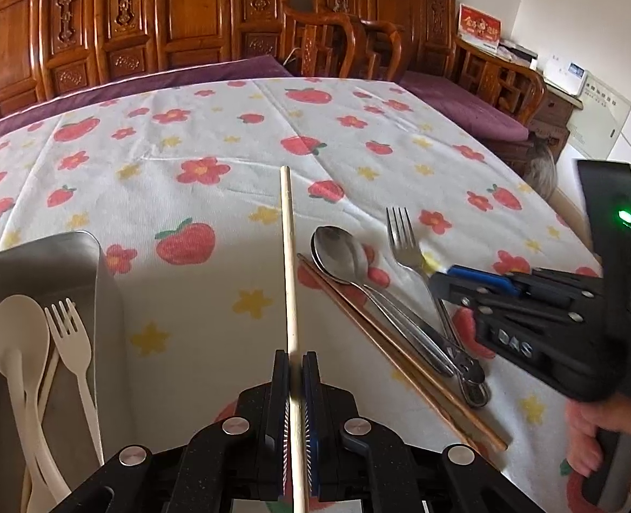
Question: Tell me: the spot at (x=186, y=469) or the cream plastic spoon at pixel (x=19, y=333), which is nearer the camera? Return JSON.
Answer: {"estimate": "spot at (x=186, y=469)"}

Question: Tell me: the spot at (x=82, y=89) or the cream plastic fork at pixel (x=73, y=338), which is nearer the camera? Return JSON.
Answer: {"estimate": "cream plastic fork at pixel (x=73, y=338)"}

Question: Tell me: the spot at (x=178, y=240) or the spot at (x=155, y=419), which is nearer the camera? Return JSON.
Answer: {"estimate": "spot at (x=155, y=419)"}

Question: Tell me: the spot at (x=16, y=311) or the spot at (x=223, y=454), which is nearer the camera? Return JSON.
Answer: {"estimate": "spot at (x=223, y=454)"}

